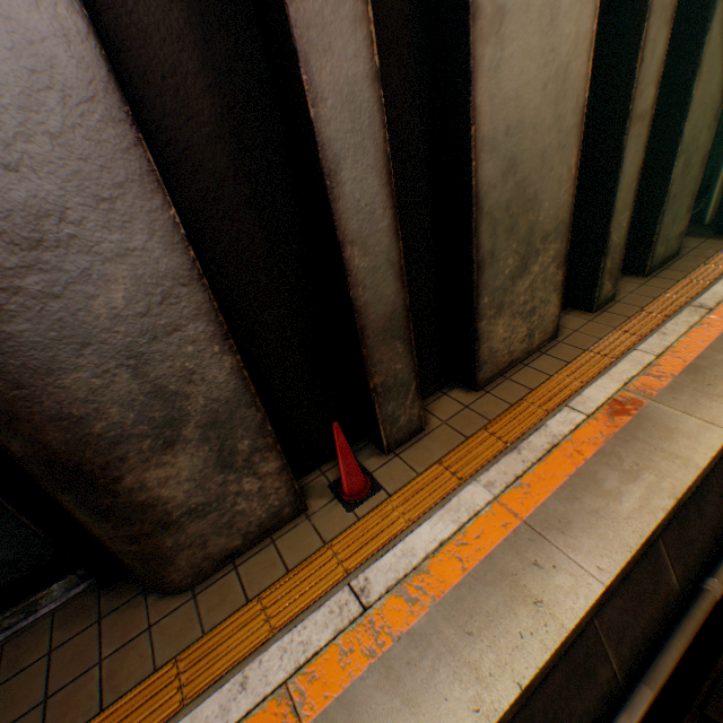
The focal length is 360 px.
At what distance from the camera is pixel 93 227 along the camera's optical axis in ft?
5.73

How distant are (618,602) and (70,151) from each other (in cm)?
452

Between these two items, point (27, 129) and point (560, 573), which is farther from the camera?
point (560, 573)

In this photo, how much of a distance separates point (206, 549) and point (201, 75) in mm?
3223

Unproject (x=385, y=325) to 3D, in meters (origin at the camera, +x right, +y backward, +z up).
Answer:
(0.20, -3.02, 0.30)

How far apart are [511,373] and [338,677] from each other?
341cm

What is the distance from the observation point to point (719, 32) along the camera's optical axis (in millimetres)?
4203

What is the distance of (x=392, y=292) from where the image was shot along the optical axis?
293cm

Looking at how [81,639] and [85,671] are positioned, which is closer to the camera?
[85,671]

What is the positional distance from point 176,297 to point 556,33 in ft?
11.7

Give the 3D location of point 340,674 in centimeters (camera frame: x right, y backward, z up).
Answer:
(-13, -230, -199)

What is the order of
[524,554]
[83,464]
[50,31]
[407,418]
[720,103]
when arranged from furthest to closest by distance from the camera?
[720,103] > [407,418] > [524,554] > [83,464] > [50,31]

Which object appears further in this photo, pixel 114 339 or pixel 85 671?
pixel 85 671

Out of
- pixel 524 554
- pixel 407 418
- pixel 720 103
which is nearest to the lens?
pixel 524 554

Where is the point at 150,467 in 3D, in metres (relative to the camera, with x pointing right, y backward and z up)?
(-1.37, -2.35, -0.69)

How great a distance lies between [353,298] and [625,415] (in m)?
2.96

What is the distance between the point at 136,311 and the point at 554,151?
3769 mm

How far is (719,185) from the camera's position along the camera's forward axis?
6.50 m

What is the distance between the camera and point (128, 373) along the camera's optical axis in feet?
6.79

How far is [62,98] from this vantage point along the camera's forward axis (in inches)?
60.4

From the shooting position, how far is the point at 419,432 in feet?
12.6

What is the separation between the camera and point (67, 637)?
2.79 metres

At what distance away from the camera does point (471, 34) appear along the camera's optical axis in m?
2.49
